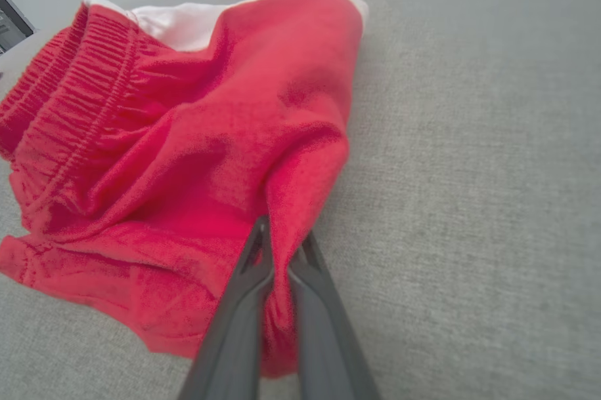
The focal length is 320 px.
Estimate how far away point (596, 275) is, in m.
0.085
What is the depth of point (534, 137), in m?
0.113
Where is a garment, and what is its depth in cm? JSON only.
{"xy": [167, 124], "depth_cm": 12.2}
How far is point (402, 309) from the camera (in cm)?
9.8
